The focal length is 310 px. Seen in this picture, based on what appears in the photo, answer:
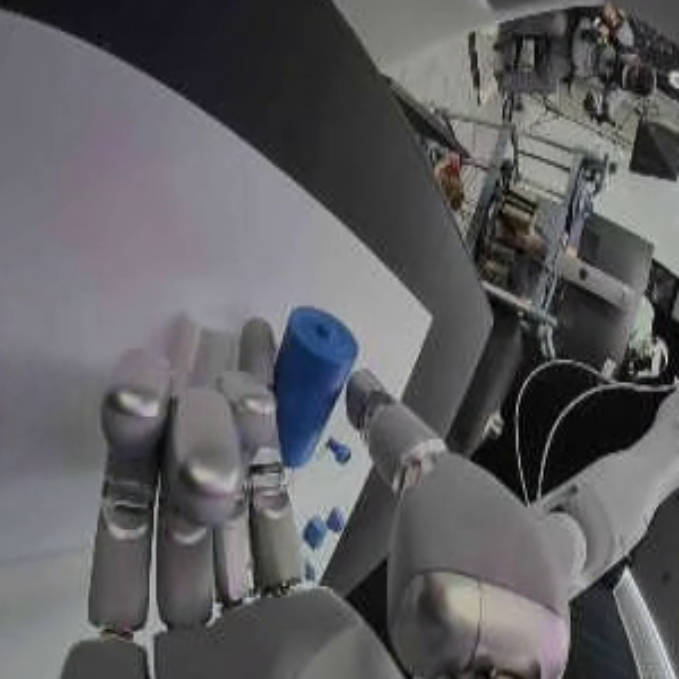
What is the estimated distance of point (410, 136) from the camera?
207mm

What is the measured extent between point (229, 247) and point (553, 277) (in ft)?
4.421

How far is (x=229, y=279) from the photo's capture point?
133 millimetres

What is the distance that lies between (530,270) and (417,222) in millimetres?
1258

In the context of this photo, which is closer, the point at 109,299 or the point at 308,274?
the point at 109,299

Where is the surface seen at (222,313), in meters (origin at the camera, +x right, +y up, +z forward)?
(-0.054, 0.011, 0.135)

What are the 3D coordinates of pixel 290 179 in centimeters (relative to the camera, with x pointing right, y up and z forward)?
(-2.2, 6.4, 14.4)

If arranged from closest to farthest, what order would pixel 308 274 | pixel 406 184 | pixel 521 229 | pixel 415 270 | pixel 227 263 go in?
pixel 227 263 < pixel 308 274 < pixel 406 184 < pixel 415 270 < pixel 521 229

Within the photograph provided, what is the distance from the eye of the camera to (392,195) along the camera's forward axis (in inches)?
8.40

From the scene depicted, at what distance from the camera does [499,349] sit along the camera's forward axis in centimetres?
126.6

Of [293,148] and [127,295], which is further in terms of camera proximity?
[293,148]

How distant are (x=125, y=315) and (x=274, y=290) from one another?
0.246ft

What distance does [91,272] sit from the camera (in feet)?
0.282

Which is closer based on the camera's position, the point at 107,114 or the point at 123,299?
the point at 107,114

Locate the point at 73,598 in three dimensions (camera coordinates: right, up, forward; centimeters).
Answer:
(-14.4, -10.6, 9.6)

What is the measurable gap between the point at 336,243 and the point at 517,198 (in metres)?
1.344

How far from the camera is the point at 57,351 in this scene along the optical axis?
81 millimetres

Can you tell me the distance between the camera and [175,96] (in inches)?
3.61

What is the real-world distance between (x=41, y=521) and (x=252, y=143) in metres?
0.166

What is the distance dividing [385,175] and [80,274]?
0.596ft

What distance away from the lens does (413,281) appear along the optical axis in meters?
0.279

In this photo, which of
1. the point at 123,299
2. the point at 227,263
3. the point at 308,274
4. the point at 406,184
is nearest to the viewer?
the point at 123,299

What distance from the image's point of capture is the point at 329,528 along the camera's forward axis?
0.929 feet
